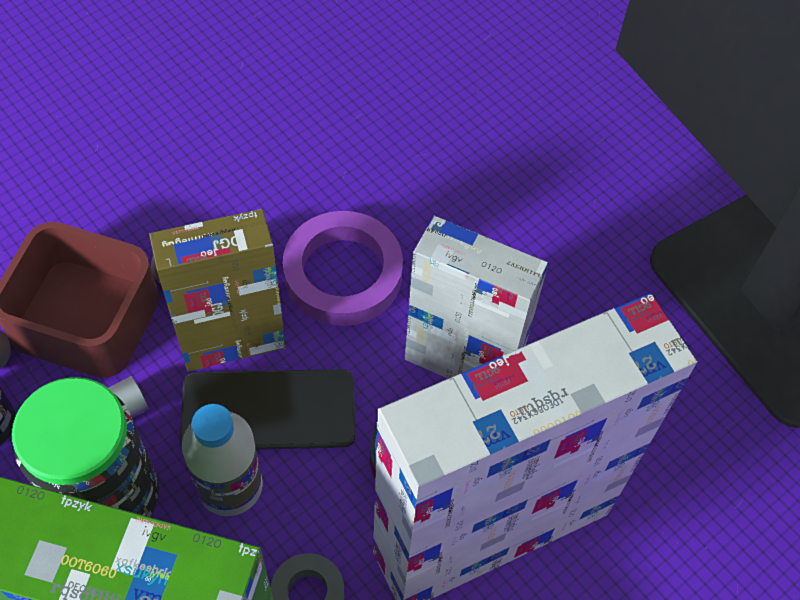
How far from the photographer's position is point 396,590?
35.01 inches

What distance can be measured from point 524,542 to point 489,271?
222mm

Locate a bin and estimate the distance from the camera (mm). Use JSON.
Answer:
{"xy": [77, 299], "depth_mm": 1039}

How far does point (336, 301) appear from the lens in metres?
1.022

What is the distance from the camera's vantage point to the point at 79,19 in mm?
1211

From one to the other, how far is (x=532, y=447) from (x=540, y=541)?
0.254m

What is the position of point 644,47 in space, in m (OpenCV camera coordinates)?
(0.231, -0.238, 1.064)

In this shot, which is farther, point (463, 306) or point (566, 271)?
point (566, 271)

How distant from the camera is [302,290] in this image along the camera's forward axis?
1027 mm

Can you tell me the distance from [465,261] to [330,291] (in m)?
0.228

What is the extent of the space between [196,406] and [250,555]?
351 millimetres

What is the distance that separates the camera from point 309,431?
0.976m

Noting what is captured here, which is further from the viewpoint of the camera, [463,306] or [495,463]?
[463,306]

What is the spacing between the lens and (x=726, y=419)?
1.003 meters

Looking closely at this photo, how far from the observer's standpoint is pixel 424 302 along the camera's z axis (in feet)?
3.014

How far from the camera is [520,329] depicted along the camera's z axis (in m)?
0.885

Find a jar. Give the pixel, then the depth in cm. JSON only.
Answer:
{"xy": [84, 446], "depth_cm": 81.3}

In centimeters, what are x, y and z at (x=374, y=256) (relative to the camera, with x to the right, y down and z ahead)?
(-2.4, -4.1, 107.5)

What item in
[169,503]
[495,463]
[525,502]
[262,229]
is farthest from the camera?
[169,503]
